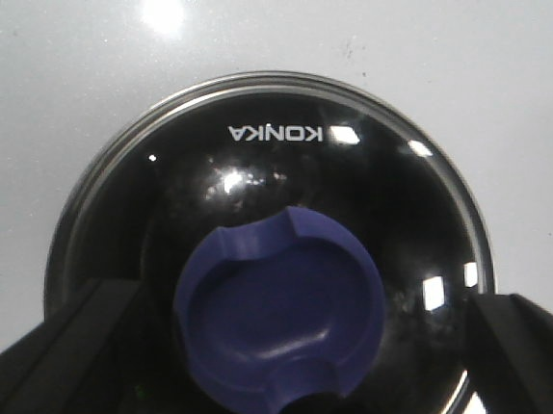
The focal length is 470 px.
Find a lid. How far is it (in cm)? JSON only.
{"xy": [241, 148], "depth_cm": 17.8}
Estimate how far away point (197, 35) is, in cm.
27.7
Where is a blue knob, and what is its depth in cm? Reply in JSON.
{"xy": [279, 303], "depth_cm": 13.9}
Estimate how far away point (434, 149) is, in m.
0.192
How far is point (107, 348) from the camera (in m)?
0.085
